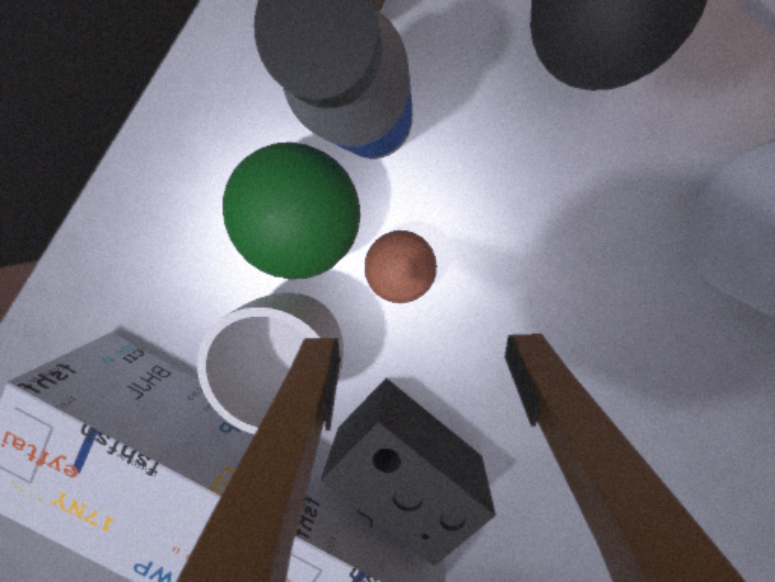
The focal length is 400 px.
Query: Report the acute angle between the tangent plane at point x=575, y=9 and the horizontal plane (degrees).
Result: 50
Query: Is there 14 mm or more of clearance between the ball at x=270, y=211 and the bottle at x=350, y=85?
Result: no
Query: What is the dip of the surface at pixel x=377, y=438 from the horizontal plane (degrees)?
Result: 1
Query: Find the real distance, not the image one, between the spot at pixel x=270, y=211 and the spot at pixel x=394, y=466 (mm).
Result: 149
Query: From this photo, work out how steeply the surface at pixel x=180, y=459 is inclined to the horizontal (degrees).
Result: 90
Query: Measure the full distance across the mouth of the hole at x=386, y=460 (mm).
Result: 15
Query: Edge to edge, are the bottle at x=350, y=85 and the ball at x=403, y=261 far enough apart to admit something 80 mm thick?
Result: no
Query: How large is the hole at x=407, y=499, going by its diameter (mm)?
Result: 17
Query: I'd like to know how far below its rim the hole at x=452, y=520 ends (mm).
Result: 4
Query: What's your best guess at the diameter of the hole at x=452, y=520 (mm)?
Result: 14
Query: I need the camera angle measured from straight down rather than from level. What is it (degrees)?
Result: 15
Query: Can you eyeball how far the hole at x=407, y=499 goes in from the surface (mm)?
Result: 3
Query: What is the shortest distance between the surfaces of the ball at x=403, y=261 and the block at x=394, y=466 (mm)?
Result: 57
